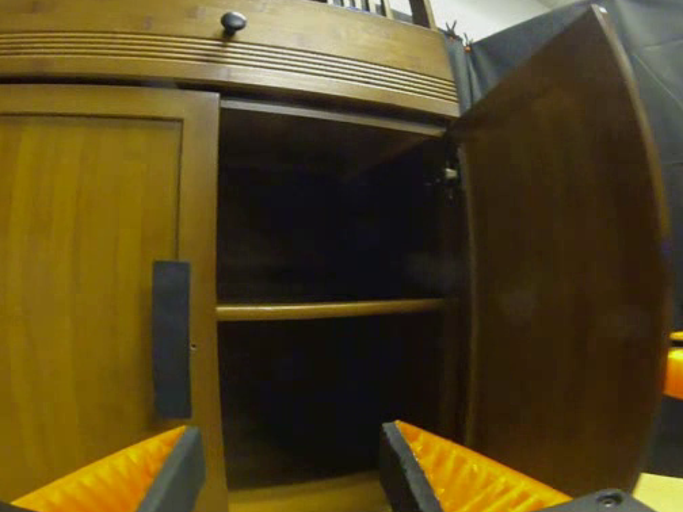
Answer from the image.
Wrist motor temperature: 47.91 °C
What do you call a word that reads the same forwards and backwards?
A palindrome
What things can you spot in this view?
A cabinet, its doors, a shelf, a round knob, gripper fingers
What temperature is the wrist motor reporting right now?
The wrist motor is reporting 47.91 °C.
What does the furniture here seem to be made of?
It seems to be made of wood with a brown finish.
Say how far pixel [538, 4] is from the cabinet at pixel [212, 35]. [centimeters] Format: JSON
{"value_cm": 309.0}
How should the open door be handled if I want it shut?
Swing it gently on its hinges
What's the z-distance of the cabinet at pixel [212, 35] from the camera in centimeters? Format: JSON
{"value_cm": 37.4}
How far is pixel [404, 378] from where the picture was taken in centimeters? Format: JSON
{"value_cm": 60.7}
